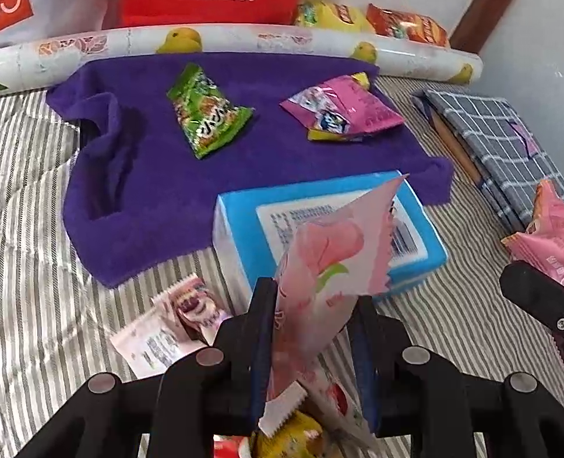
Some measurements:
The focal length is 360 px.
purple towel pixel ... (258, 166)
fruit-print roll pixel ... (200, 43)
pale pink peach snack packet in view ... true
